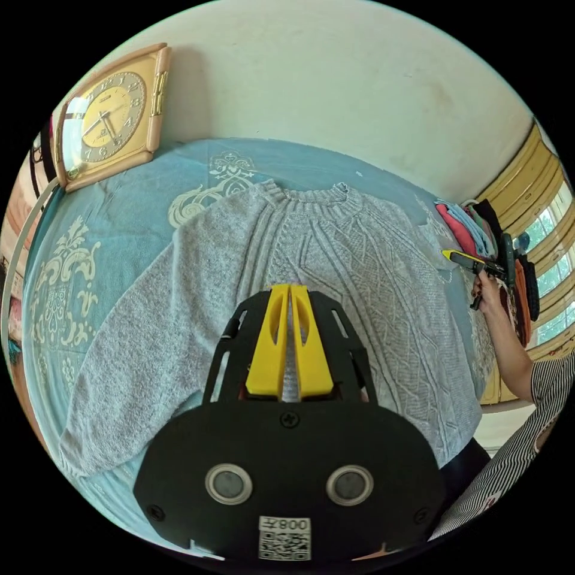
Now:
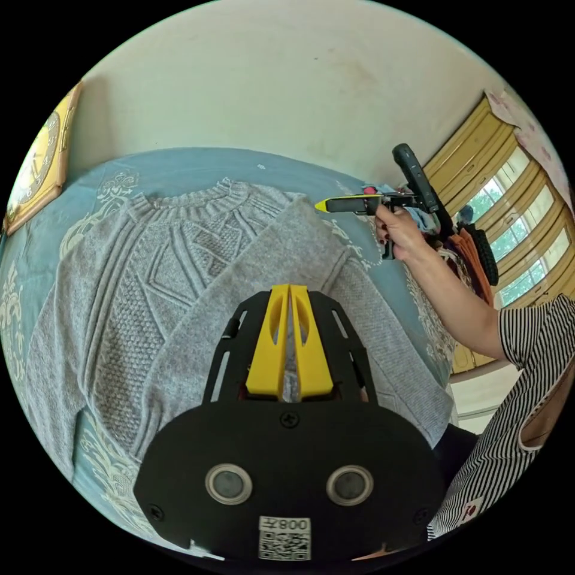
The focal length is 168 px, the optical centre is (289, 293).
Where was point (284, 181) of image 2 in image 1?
[380, 191]
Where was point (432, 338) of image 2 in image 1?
[477, 357]
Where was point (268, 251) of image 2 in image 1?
[385, 257]
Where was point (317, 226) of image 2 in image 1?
[414, 239]
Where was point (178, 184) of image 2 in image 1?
[299, 178]
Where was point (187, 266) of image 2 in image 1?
[333, 258]
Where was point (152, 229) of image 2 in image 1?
[293, 218]
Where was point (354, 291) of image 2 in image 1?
[435, 302]
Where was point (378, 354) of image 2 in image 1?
[445, 357]
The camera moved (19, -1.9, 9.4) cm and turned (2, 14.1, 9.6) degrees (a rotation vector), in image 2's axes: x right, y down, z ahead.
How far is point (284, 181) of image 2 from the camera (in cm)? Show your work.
Same point in image 1: (380, 191)
Lens distortion: too large to triangulate
Depth: about 60.9 cm
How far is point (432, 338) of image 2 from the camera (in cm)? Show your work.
Same point in image 1: (477, 357)
Lens distortion: too large to triangulate
Depth: about 56.6 cm
